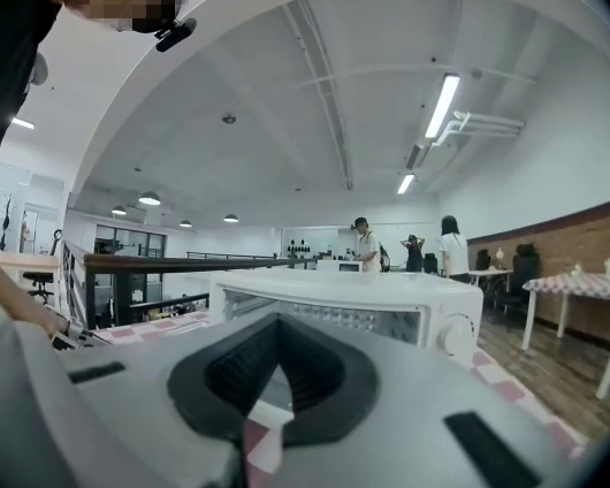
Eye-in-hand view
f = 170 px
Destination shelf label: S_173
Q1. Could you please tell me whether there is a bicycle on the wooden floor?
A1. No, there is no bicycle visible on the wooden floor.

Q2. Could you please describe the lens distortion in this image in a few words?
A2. Strong wide-angle, fisheye-like distortion

Q3. How much farther from the camera is the spot at pixel x=229, y=151 than the spot at pixel x=234, y=106?
A3. ~1.33 m.

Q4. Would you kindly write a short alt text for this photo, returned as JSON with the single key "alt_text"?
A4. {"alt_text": "Wide-angle view from a gripper facing a white countertop appliance on a checkered tablecloth, with people standing in the background of a large room."}

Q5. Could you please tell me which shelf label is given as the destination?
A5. The destination shelf label is S_173.

